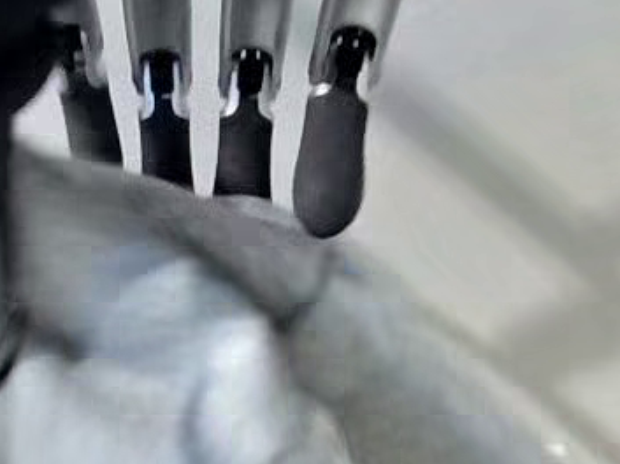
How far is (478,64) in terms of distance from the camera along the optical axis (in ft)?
1.487

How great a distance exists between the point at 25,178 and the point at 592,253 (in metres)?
0.439

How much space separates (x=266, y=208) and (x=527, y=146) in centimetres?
35.6

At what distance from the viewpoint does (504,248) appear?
1.537 feet

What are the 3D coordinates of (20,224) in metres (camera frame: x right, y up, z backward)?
(-0.059, 0.001, -0.105)

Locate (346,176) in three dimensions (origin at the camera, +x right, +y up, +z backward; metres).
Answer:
(0.009, 0.014, -0.138)

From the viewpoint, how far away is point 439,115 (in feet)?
1.519

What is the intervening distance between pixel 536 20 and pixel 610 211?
150 millimetres

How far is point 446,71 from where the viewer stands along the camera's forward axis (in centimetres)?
45.8

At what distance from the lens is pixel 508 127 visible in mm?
456

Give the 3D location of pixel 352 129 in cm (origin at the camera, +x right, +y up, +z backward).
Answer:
(1.0, 2.5, -13.7)

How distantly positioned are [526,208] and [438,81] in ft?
0.385

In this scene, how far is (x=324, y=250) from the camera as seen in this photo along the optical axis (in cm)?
14.3

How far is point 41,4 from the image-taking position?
0.201 ft

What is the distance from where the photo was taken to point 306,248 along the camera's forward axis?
14.1 cm

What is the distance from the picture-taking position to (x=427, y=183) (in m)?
0.471

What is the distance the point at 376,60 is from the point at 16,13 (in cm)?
9.3
